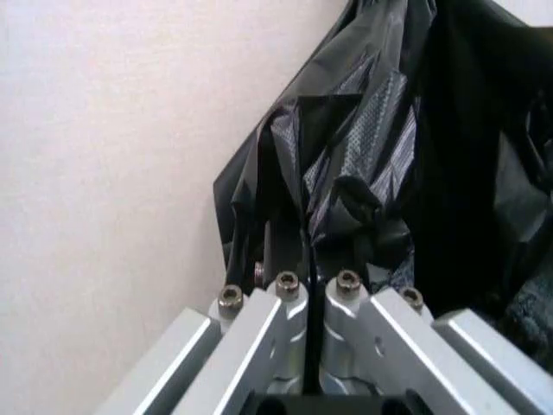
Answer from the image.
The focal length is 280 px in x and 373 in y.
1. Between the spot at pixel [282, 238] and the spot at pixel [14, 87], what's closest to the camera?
the spot at pixel [282, 238]
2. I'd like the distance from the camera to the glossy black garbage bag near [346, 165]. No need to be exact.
11 centimeters
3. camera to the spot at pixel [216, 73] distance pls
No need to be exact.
20 centimeters
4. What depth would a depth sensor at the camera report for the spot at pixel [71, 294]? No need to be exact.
22 centimeters
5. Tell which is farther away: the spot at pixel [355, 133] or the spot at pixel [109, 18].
the spot at pixel [109, 18]
